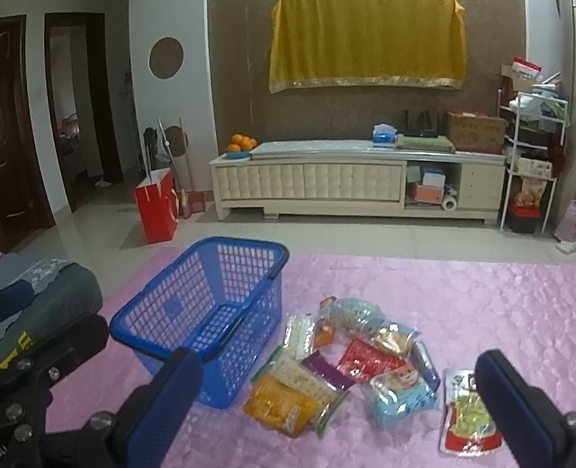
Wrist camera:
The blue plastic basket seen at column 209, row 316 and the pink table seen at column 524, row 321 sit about 0.55 meters from each other.
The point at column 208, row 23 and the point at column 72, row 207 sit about 2.05 meters from each other.
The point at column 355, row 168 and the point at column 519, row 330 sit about 1.36 meters from each other.
